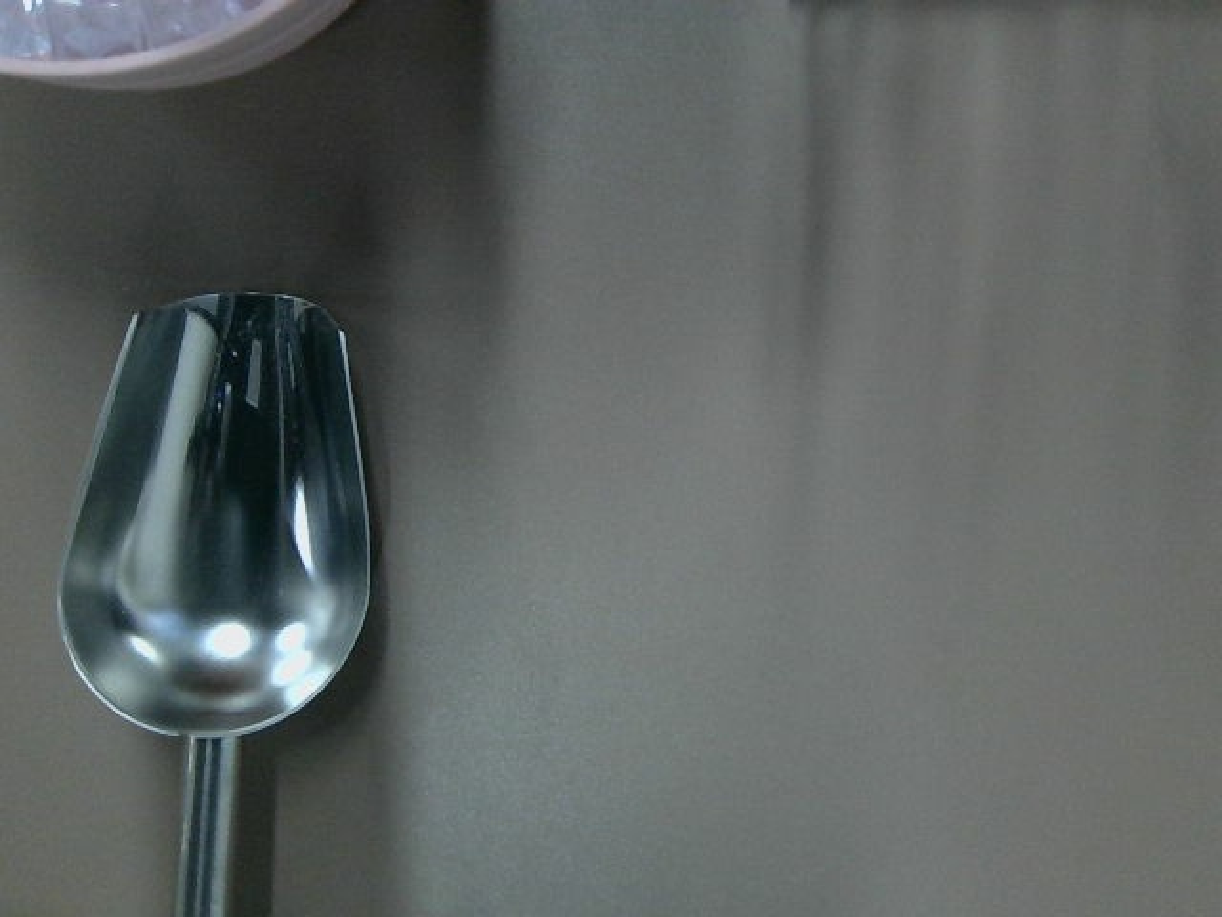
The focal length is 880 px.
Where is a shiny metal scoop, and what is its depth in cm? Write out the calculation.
Location: (214, 518)
Endpoints: (63, 565), (356, 634)
Size in the image = √((356 − 63)² + (634 − 565)²) = 301 px
Actual size ≈ 9.3 cm
Distance = focal length × actual size ÷ size in the image = 880 × 9.3 ÷ 301 = 27.2 cm
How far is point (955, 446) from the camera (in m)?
0.34
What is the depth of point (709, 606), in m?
0.34
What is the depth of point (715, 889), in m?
0.35
